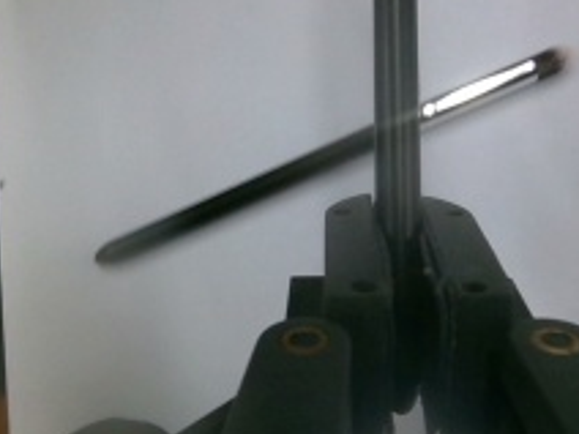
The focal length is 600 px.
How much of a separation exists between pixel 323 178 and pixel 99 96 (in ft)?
0.284

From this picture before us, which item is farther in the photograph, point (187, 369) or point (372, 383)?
point (187, 369)

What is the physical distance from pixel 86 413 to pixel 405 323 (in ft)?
0.391

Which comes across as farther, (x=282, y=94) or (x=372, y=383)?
(x=282, y=94)

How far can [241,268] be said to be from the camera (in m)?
0.177

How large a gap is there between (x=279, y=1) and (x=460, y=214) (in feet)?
0.409

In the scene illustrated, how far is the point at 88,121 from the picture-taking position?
0.207m

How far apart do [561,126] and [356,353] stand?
0.120 metres

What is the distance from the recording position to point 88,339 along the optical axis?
0.599ft

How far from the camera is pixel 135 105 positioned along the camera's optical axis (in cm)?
20.4

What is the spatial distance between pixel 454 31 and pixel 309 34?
47 millimetres

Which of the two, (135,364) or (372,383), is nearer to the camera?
(372,383)

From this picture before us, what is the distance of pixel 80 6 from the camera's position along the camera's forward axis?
224 millimetres

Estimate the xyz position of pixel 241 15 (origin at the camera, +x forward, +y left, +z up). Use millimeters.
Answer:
(205, 16, 70)

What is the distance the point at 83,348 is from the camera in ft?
0.598

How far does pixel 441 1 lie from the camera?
187 mm

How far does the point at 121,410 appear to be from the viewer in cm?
17.3

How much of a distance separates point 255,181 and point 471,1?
0.294ft

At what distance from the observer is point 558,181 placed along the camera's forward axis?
0.527ft

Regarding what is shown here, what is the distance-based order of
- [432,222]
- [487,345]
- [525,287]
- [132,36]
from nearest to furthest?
[487,345] < [432,222] < [525,287] < [132,36]

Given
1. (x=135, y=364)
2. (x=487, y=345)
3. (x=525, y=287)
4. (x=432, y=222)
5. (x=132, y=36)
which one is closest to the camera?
(x=487, y=345)

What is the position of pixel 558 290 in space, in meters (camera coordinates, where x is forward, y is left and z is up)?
(0.152, -0.072, -0.020)

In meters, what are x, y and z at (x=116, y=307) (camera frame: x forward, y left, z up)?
(0.183, 0.052, -0.027)
